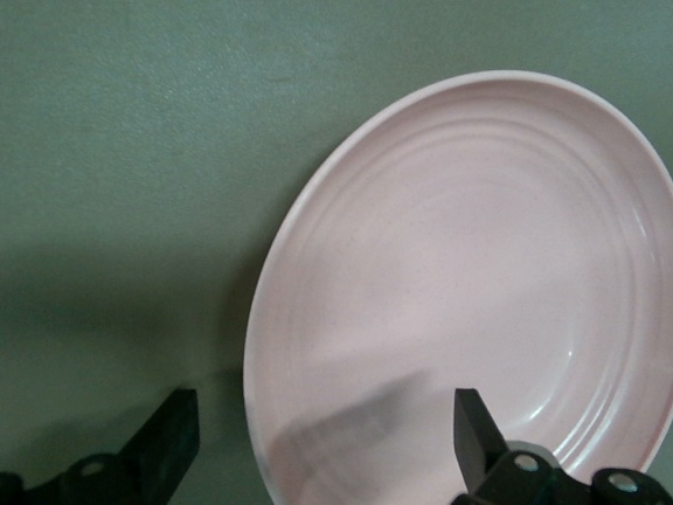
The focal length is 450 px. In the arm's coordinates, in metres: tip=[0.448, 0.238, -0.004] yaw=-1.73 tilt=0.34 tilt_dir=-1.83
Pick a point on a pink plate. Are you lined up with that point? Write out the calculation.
Pink plate: at (481, 283)
Where the gripper would land: (326, 400)
Offset right in the picture ≈ 0.068 m
Offset up in the picture ≈ 0.036 m
Picture right, in the arm's axes = (cos(yaw), sin(yaw)) = (cos(-1.73), sin(-1.73)) = (-0.159, -0.987)
Picture up, in the arm's axes = (-sin(yaw), cos(yaw)) = (0.987, -0.159)
Move = offset right × picture right + offset up × picture up = 0.068 × (-0.159, -0.987) + 0.036 × (0.987, -0.159) = (0.025, -0.073) m
Target = tip + move = (0.448, 0.238) + (0.025, -0.073) = (0.473, 0.165) m
Distance to move = √(0.025² + (-0.073)²) = 0.077 m
Lined up (within 0.02 m)? 0.077 ≥ 0.02, so no
